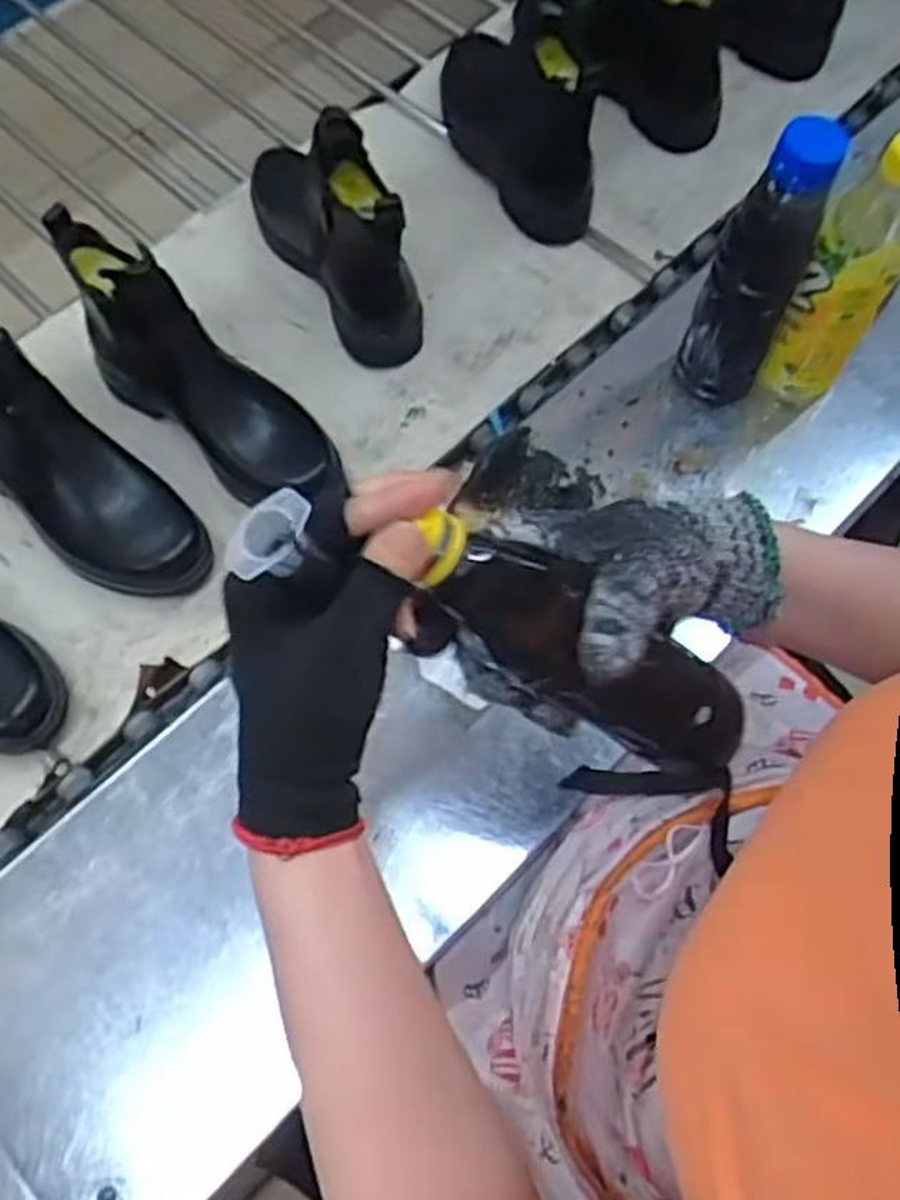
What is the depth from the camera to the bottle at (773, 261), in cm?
64.5
